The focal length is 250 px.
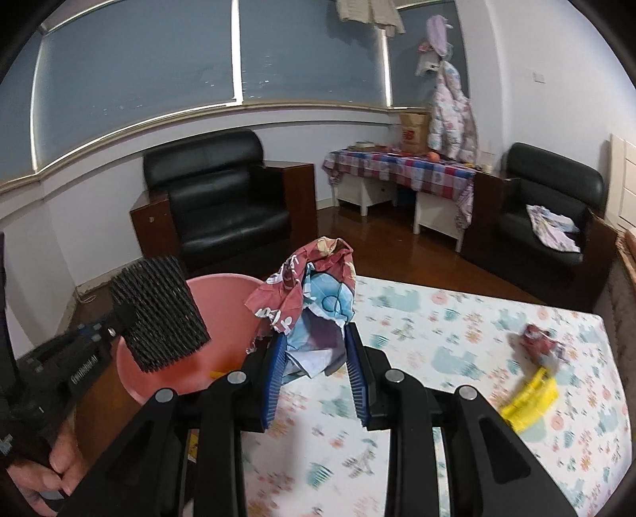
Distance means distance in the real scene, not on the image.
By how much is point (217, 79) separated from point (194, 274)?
1347mm

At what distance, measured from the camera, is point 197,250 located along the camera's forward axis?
976mm

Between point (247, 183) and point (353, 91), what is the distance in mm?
1401

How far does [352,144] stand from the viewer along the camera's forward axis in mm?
2069

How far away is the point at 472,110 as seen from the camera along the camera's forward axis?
4.018 feet

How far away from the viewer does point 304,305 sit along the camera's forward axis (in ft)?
0.384

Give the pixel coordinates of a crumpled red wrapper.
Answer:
(537, 342)

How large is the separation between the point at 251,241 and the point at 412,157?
121.8 centimetres

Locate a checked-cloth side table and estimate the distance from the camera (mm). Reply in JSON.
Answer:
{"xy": [402, 167], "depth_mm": 1470}

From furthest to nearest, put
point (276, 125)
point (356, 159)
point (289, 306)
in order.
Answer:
point (356, 159) → point (276, 125) → point (289, 306)

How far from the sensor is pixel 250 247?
3.682 feet

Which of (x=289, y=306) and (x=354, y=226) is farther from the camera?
(x=354, y=226)

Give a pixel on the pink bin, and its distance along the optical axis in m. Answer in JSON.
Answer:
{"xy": [227, 294], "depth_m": 0.349}

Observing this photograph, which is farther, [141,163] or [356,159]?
[356,159]

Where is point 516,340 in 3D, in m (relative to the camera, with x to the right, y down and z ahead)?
(0.263, 0.093, 0.233)

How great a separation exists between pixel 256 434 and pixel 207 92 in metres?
1.841

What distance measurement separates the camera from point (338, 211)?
2.123 meters

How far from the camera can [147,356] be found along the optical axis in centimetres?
15.8

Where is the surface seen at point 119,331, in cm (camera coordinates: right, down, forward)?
(-15.7, 4.9, 14.3)

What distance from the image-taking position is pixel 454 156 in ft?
4.821
